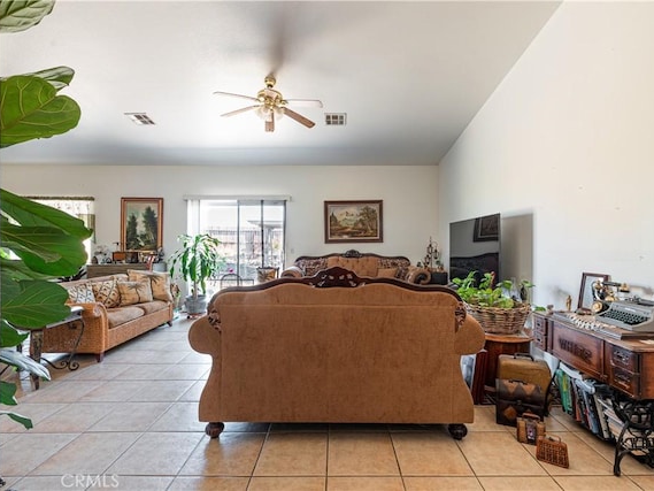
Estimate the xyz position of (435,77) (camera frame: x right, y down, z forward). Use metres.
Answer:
(1.18, -1.81, 3.37)

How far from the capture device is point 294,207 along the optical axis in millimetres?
6771

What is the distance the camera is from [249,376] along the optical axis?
1995mm

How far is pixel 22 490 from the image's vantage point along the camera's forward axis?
167 centimetres

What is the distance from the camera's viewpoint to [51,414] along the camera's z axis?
2.41 metres

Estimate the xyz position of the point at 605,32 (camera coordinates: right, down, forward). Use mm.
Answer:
(1872, -1429, 2055)

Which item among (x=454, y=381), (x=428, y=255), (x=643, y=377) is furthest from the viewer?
(x=428, y=255)

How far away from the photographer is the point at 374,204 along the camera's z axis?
669cm

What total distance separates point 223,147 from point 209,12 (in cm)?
337

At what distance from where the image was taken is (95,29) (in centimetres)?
277

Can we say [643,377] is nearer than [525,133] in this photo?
Yes

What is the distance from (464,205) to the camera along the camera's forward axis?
4.86 m

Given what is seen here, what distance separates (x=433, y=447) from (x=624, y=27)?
2872mm

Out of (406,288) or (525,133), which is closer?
(406,288)

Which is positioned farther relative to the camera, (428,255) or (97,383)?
(428,255)

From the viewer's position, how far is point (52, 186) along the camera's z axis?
685cm

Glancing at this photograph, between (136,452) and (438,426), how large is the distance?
76.1 inches

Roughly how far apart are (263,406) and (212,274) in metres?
4.64

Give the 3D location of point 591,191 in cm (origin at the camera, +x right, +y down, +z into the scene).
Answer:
(190, -39, 219)

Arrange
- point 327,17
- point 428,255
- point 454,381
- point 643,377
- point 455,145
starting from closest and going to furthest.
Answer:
point 643,377
point 454,381
point 327,17
point 455,145
point 428,255

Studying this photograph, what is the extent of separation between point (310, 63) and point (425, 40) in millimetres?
1115

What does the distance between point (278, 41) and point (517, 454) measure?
360 cm

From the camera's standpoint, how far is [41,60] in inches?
125
